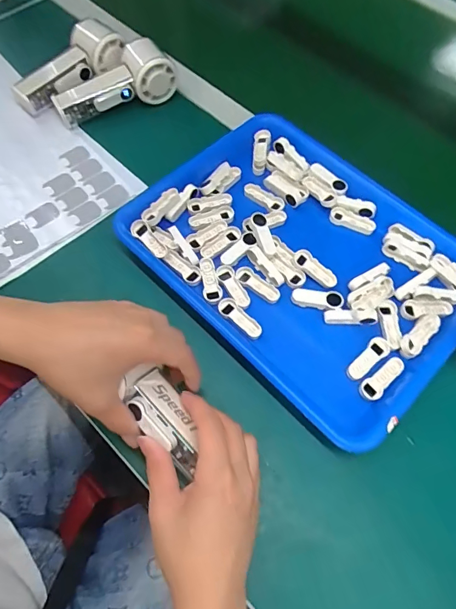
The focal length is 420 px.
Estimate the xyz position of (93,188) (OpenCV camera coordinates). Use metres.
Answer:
(-0.155, -0.134, 0.482)

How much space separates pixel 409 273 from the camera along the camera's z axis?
440 mm

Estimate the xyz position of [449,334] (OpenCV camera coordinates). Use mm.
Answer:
(211, 29, 395)

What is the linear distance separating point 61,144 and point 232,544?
47.9 centimetres

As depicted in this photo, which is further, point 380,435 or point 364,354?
point 364,354

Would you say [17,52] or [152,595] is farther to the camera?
[17,52]

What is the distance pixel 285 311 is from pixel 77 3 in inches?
28.62

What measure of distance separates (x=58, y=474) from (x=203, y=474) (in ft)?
1.083

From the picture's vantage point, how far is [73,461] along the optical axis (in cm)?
53.6

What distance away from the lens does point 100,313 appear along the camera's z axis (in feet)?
1.019

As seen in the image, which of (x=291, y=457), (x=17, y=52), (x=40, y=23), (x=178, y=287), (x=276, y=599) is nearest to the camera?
(x=276, y=599)

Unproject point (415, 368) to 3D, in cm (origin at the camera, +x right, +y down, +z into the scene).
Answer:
(17.4, 5.9, 38.7)

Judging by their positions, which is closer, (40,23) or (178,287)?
(178,287)

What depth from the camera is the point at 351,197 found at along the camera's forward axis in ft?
1.539

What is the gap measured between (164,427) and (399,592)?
225 millimetres

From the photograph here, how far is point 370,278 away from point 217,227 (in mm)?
169

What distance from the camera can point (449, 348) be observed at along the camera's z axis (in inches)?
15.21

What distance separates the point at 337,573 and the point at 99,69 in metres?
0.611

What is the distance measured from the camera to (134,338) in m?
0.302

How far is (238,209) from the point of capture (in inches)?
18.37

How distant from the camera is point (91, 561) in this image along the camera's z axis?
1.551 feet

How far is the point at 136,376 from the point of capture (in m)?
0.333

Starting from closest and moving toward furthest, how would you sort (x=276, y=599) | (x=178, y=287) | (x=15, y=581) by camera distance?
(x=276, y=599)
(x=178, y=287)
(x=15, y=581)
